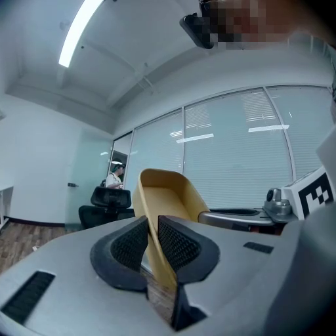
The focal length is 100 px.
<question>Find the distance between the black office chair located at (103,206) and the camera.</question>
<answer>63 cm</answer>
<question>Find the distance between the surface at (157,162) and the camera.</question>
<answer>134 cm</answer>
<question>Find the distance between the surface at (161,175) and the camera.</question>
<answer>16 cm</answer>
